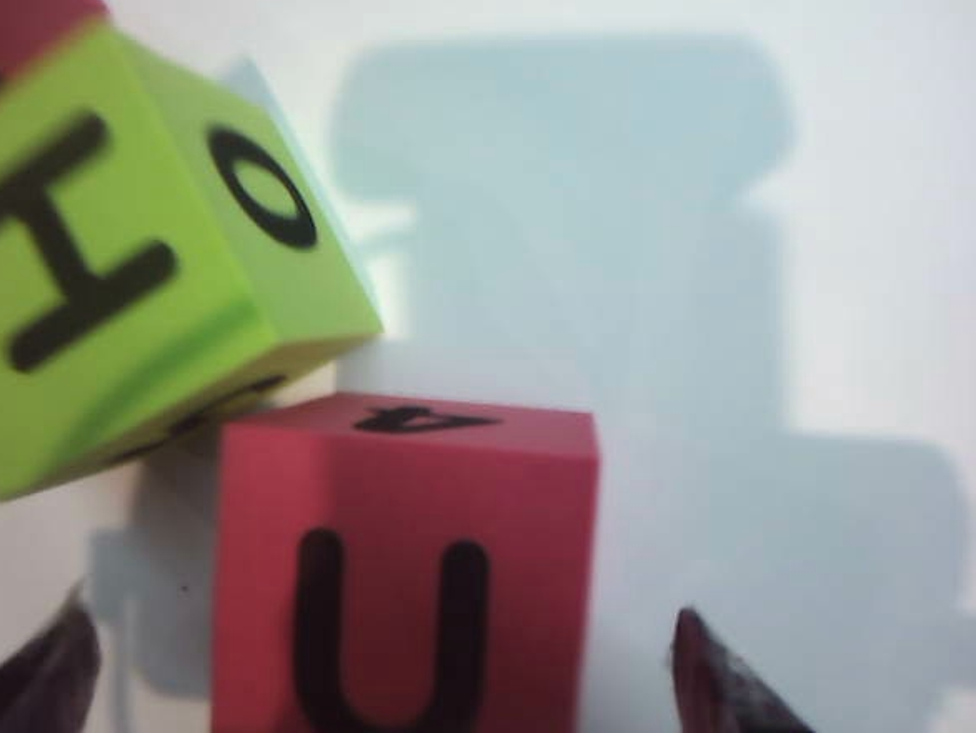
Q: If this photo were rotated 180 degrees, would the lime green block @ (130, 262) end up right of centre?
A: Yes
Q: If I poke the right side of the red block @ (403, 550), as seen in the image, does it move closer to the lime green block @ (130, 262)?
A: Yes
